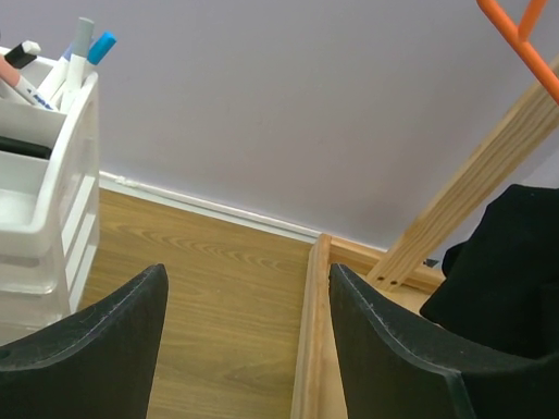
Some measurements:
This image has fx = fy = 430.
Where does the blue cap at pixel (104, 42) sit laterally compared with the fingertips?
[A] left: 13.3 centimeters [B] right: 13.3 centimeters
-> A
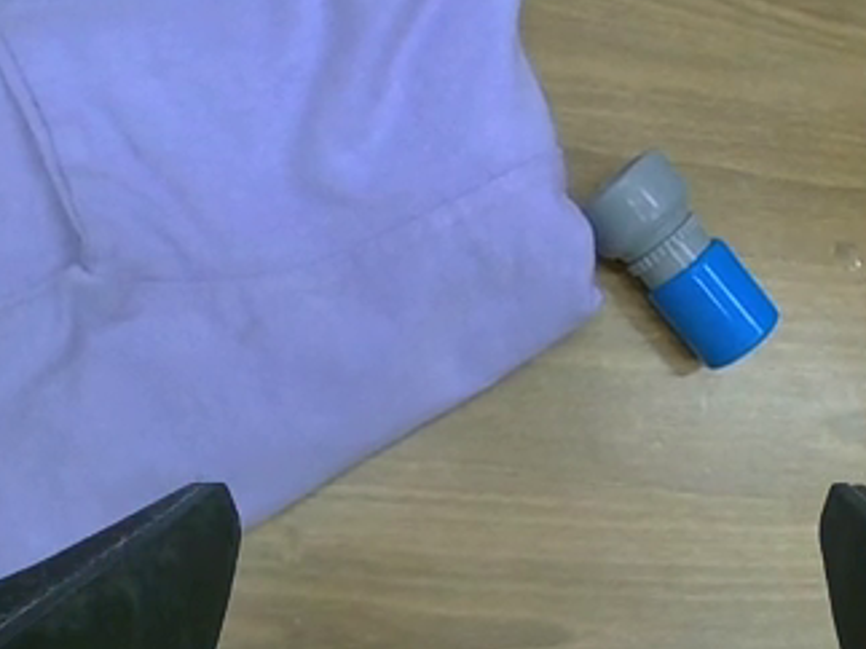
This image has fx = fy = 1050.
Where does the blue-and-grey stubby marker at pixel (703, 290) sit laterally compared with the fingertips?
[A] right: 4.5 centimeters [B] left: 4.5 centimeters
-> A
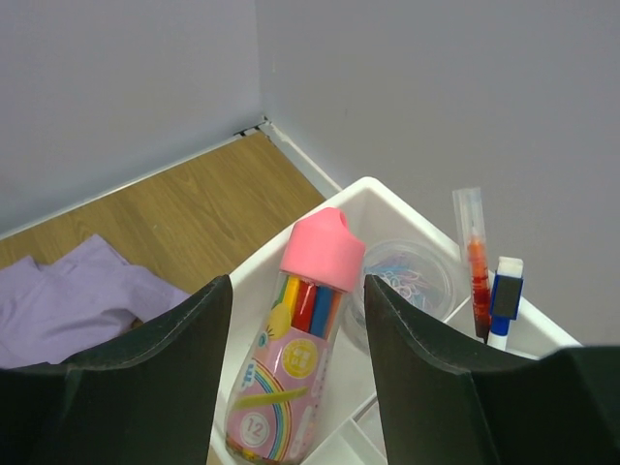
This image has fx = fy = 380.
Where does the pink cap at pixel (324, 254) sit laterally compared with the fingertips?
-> Right: 1.2 centimeters.
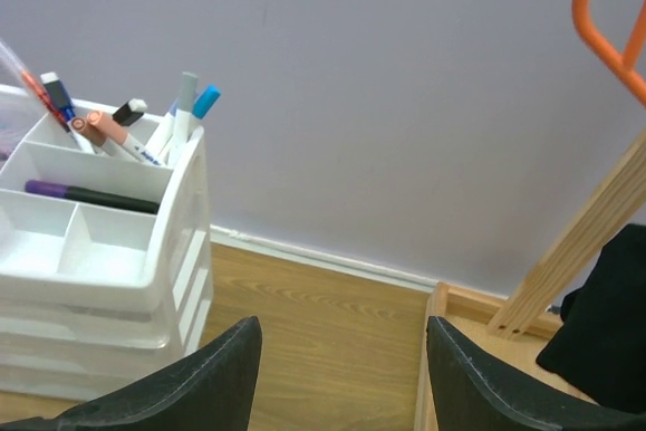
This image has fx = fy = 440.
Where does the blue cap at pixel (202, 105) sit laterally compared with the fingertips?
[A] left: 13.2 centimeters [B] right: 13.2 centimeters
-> A
